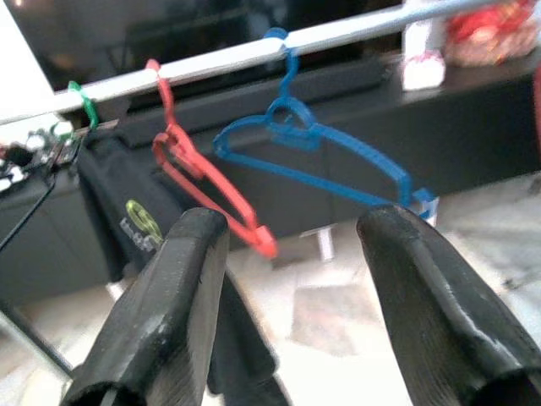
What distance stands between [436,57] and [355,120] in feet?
1.05

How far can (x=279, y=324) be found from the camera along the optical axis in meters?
1.08

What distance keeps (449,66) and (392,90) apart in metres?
0.24

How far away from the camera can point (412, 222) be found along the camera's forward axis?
0.09 metres

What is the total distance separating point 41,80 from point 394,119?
107.7cm

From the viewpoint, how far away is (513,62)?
0.97 meters

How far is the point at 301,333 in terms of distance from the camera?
1.04 meters

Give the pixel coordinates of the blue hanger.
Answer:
(321, 156)

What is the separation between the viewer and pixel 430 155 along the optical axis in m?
0.98

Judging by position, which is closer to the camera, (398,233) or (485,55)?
(398,233)

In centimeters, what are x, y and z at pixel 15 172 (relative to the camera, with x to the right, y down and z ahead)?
(-71.7, -8.4, 94.9)

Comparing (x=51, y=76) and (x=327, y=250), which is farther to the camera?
(x=327, y=250)

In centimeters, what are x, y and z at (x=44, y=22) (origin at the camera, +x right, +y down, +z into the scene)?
(-60.5, -47.5, 90.2)

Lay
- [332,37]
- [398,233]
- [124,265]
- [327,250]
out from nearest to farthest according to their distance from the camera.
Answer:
[398,233], [332,37], [124,265], [327,250]

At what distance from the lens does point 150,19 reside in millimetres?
933

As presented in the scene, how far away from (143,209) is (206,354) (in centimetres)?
45.4

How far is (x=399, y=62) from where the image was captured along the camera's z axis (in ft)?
3.65

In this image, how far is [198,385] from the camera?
0.07 m
